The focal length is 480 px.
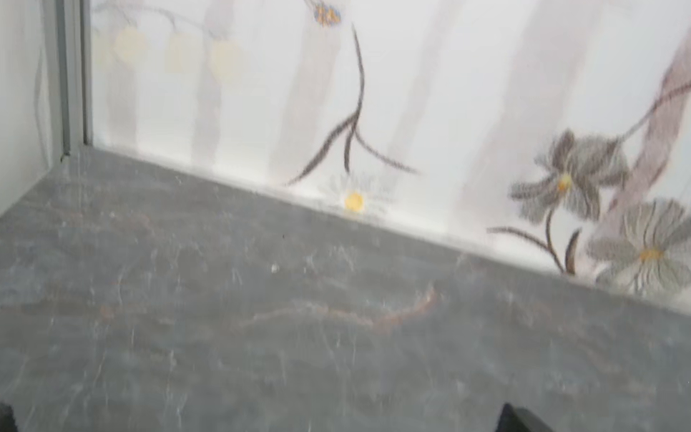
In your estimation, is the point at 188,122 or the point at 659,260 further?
the point at 659,260

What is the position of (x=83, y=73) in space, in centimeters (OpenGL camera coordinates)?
(-27.5, 13.9, -45.1)

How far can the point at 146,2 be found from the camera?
42.6 cm

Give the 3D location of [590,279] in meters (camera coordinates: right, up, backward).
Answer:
(0.240, -0.055, -0.554)

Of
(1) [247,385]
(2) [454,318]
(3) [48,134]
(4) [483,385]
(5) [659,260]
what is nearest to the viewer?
(1) [247,385]

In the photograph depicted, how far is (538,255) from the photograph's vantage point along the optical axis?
54.4 cm

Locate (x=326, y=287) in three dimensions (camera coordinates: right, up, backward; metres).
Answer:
(-0.019, -0.052, -0.406)

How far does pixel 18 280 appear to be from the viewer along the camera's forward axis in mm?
319

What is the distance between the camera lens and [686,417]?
1.353ft

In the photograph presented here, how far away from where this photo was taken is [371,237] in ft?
1.556

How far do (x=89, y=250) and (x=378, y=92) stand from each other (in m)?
0.293

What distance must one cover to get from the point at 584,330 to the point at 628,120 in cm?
17.7

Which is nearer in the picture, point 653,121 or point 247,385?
point 247,385

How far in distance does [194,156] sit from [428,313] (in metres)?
0.279

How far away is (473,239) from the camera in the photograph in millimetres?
539

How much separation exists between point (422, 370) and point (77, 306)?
24.7 cm

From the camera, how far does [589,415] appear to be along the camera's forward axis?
387 millimetres

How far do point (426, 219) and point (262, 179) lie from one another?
0.578 ft

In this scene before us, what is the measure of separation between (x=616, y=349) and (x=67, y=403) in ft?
1.363

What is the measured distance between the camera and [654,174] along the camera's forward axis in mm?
498

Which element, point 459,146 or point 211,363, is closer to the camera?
point 211,363

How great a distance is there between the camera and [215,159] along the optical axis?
505 mm

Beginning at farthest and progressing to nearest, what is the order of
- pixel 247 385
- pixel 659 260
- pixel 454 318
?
pixel 659 260, pixel 454 318, pixel 247 385
